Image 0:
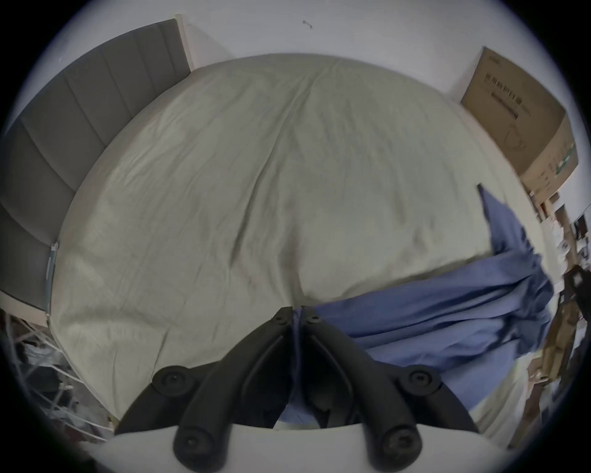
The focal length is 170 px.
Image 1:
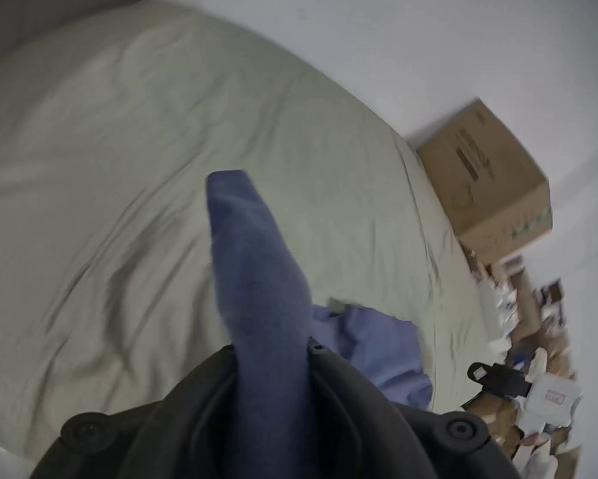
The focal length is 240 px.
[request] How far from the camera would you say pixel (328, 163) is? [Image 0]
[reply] 6.3 inches
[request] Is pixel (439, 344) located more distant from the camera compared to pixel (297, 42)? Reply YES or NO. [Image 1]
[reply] NO
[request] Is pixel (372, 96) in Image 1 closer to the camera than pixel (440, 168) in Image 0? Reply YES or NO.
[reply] NO
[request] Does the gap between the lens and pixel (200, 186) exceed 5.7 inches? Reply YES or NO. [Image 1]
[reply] YES
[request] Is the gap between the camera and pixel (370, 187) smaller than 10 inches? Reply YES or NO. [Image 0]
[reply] YES
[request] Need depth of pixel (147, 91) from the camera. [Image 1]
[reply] 9.2 inches
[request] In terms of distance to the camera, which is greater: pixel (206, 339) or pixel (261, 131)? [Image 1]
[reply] Pixel (261, 131)
